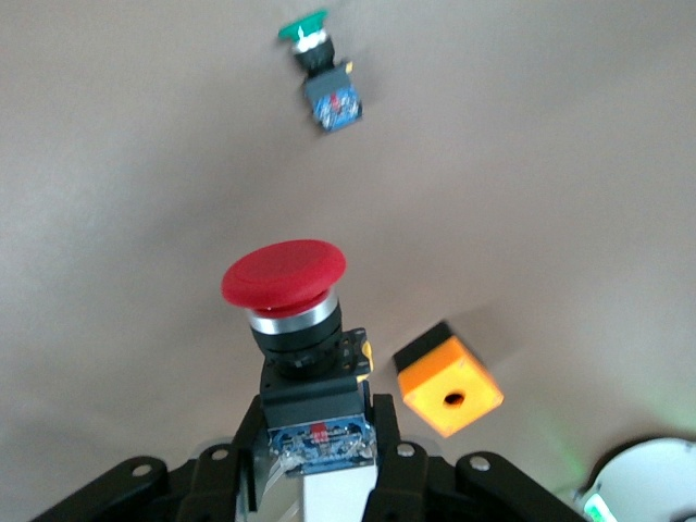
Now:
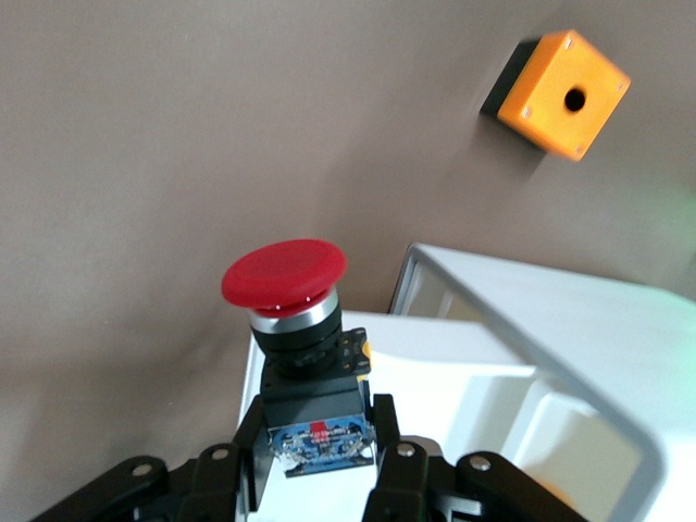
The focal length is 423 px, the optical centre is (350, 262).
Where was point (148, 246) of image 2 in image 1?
[81, 369]
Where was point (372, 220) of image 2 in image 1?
hidden
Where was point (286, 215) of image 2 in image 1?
[204, 380]
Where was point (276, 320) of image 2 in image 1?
moved
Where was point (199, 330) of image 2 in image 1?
[103, 434]
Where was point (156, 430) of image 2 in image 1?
[37, 491]
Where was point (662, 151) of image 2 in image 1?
[540, 420]
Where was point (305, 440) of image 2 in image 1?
moved
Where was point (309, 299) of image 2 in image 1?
moved
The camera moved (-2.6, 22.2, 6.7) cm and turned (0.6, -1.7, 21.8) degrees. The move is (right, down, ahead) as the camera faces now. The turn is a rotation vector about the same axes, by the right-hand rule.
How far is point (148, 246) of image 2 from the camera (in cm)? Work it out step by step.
Same point in image 1: (81, 369)
Lens distortion: small
With the camera's turn undone = (81, 369) rotated by (-0.6, 1.7, -21.8) degrees = (156, 461)
Shift in y = 461 - 246 = 215 px
Pixels from centre = 461 - 262 = 199 px
Depth = (focal length · move down - pixels from centre · move ahead) / shift = (423 · 22.2 - 199 · 6.7) / 215 = (9390.6 - 1333.3) / 215 = 8057.3 / 215 = 37.5 cm
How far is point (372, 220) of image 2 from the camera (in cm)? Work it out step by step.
Same point in image 1: hidden, so can't triangulate
Estimated depth ≈ 41.0 cm
